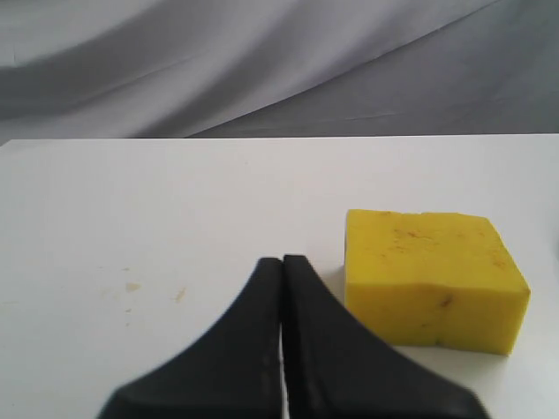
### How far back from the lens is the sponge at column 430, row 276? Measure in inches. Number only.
12.2

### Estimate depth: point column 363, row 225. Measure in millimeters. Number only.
368

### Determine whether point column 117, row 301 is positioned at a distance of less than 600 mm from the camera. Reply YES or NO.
YES

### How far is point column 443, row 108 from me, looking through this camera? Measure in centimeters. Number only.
111.9

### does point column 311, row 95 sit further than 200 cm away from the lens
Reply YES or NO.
NO

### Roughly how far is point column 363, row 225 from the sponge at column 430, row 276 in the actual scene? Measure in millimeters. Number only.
75

